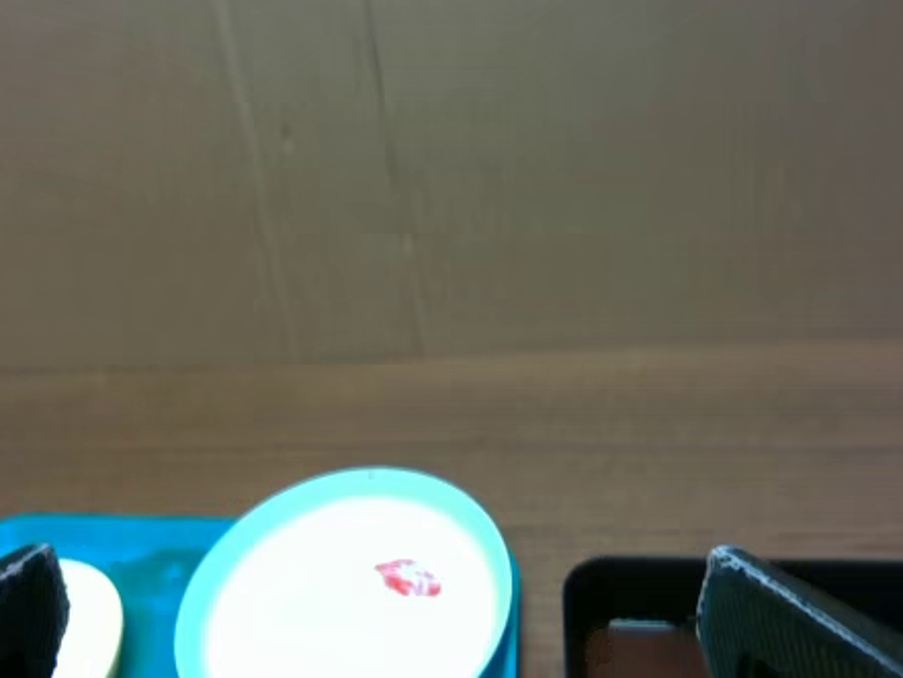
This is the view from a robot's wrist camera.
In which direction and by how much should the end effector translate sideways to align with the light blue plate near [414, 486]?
Estimate: 2.1cm to the right.
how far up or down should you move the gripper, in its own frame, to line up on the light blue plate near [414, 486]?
The up/down move of the end effector in its own frame that lines it up with the light blue plate near [414, 486] is 19.6cm down.
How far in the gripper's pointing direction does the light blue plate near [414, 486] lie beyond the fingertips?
28.0cm from the fingertips.
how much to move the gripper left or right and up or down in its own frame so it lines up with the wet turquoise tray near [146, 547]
Move the gripper 16.9cm to the left and 26.3cm down.
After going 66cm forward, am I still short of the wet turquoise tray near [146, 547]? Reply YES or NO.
NO.
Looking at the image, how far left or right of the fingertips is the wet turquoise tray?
That's 16.9cm to the left.
